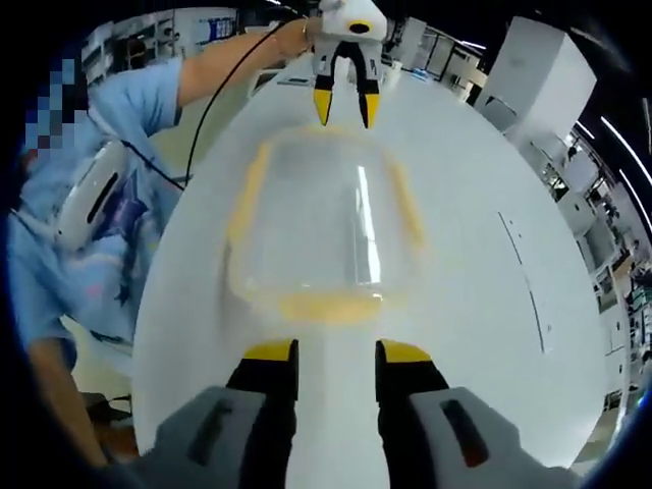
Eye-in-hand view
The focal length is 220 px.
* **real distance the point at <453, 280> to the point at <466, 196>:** 19.6 cm
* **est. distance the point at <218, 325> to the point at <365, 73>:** 34.2 cm
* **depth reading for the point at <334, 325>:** 18.7 cm
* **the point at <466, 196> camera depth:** 34.0 cm
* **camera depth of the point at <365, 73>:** 21.7 cm
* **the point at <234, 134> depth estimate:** 32.0 cm
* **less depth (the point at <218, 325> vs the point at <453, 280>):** the point at <218, 325>
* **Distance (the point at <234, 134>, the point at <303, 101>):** 22.2 cm
